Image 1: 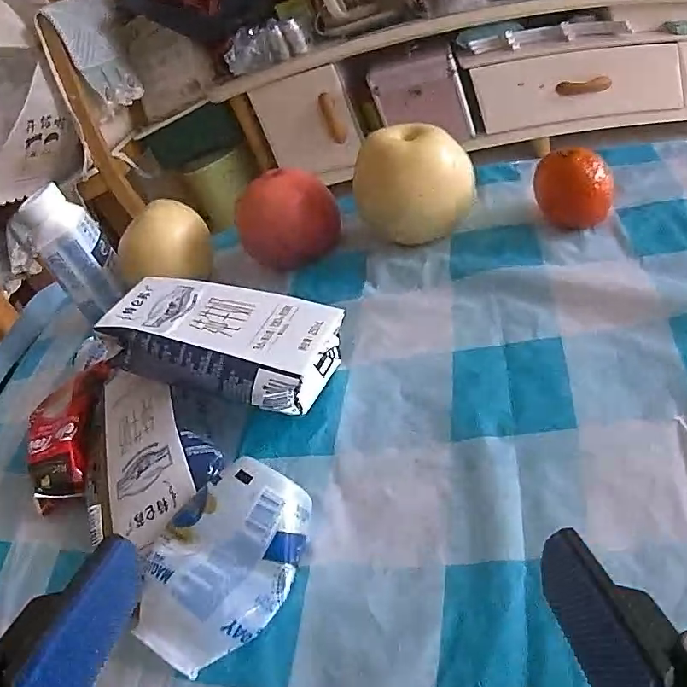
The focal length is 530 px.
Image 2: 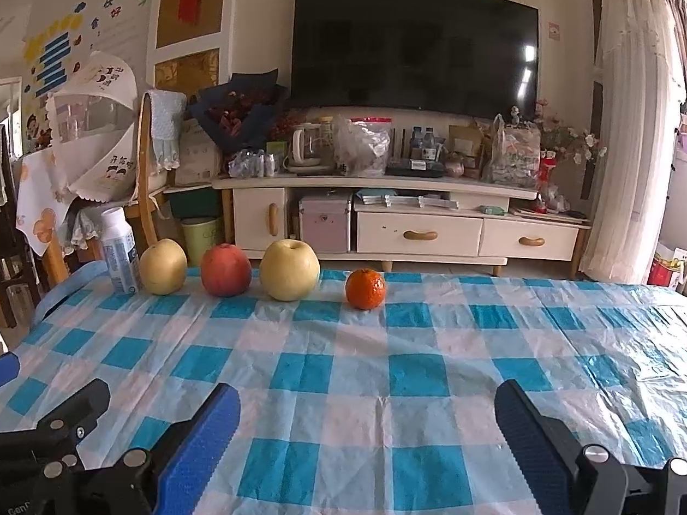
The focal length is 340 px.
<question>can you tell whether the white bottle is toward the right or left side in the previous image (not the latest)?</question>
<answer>Left.</answer>
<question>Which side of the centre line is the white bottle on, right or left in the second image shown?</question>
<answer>Left.</answer>
